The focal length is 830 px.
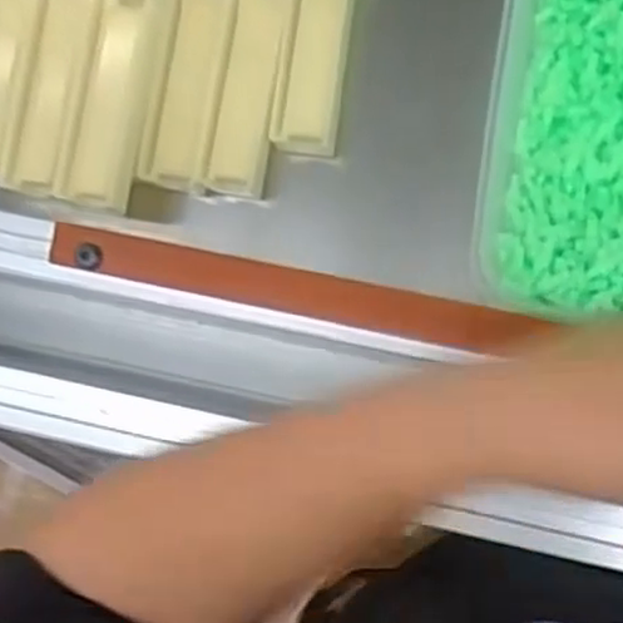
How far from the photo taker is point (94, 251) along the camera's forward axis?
1.309 ft

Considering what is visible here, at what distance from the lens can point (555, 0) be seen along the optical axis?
0.449 meters

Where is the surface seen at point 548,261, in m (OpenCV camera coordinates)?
(0.120, -0.025, 0.415)

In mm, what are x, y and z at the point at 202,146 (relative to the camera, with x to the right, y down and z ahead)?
(-62, -95, 523)

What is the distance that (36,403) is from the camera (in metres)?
0.422

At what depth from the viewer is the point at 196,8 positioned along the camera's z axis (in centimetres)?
53.6

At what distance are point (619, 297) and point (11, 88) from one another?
0.370 metres

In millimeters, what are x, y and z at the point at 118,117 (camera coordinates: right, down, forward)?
(-107, -108, 516)

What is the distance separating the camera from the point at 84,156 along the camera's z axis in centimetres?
51.5

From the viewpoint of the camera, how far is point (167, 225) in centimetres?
59.7

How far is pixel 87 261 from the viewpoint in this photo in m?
0.398

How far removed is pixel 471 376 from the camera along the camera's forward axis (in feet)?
0.922

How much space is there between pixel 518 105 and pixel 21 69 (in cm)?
29.0

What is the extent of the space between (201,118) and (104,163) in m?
0.062

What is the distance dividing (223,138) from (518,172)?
17.9 cm

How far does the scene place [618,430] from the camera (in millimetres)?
269
